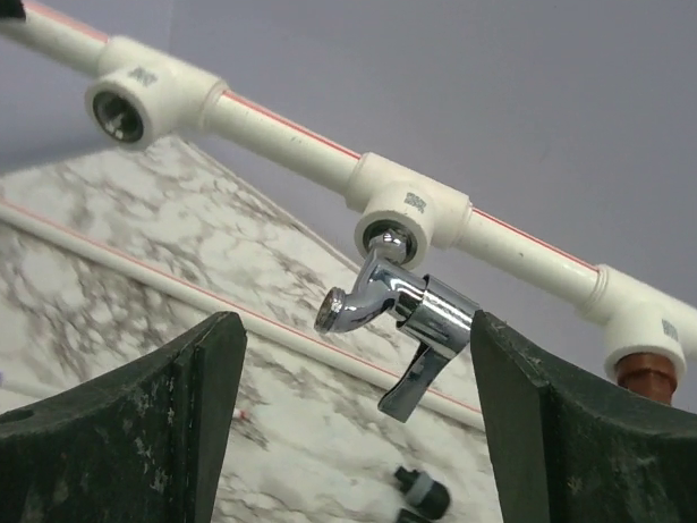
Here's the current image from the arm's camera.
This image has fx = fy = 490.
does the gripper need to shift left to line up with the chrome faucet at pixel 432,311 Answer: no
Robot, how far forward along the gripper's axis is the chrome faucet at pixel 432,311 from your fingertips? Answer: approx. 3.9 cm
